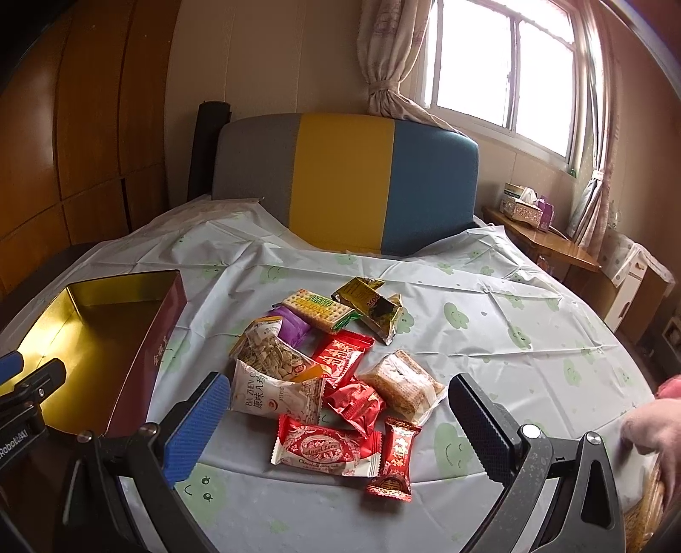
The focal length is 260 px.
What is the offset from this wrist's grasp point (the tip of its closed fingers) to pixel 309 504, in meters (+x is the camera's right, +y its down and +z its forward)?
(-0.024, 0.129, 0.030)

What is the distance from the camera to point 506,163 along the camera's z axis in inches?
42.78

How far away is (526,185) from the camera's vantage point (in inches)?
44.32

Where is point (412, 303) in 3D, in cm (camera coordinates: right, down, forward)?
(12.1, 1.0, 41.8)

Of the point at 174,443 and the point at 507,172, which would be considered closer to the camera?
the point at 174,443

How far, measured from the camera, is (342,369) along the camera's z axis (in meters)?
0.275

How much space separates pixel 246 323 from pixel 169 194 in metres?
1.497

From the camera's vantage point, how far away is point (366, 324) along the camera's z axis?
364mm

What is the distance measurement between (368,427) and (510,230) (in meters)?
1.086

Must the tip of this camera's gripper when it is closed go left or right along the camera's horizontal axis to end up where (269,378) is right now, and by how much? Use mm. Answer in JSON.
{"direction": "left", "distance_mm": 65}

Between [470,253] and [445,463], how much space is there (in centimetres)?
80.0

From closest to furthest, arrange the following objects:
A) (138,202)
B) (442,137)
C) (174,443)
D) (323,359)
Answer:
(174,443), (323,359), (442,137), (138,202)

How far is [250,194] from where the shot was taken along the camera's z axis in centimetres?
99.1

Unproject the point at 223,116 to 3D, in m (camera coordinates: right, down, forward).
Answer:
(-0.567, -0.889, 0.967)

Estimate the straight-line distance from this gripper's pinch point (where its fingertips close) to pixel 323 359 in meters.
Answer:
0.158

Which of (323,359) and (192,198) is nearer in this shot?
(323,359)

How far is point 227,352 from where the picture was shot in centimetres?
28.7

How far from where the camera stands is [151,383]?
22.0 cm

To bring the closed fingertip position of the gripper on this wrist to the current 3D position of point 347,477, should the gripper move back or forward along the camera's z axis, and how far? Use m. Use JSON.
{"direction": "forward", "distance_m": 0.054}

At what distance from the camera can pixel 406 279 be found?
18.66 inches

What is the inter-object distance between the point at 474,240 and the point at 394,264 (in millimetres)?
546

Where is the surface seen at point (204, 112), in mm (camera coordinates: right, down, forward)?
(-658, -905, 913)

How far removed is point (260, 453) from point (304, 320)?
180 millimetres

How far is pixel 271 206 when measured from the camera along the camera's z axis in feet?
3.294

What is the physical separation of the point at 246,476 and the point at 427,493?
0.156 meters

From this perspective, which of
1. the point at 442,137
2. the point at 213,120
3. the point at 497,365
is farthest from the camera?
the point at 213,120

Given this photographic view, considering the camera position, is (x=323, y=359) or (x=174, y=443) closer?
(x=174, y=443)
